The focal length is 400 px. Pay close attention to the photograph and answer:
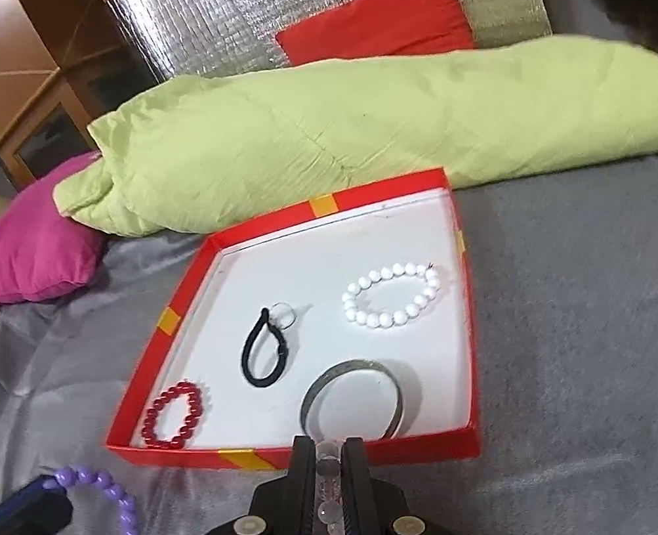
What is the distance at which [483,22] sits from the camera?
736 mm

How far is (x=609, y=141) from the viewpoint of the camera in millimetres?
303

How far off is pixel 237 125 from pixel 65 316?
19.01 inches

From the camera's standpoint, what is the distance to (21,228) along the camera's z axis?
585 millimetres

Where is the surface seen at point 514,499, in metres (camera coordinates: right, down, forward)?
(0.087, 0.102, 0.148)

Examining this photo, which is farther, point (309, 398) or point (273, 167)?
point (273, 167)

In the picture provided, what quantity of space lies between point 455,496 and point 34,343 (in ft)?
2.405

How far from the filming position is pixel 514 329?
0.742ft

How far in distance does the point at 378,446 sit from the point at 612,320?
16.3 cm

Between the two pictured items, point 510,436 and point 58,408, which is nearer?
point 510,436

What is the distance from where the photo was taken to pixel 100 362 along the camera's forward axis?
0.414 meters

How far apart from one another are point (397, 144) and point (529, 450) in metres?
0.299

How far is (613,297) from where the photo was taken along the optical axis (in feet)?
0.706

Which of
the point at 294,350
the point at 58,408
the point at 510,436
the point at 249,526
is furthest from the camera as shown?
the point at 58,408

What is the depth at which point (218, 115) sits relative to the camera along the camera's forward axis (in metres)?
0.432

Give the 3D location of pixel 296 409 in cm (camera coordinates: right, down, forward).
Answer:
(-2.1, 8.8, 24.0)

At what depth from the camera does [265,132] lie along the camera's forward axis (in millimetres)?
408

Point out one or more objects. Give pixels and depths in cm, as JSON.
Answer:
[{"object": "grey blanket", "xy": [644, 379], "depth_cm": 16.3}, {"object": "red tray", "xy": [467, 445], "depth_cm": 16.6}]
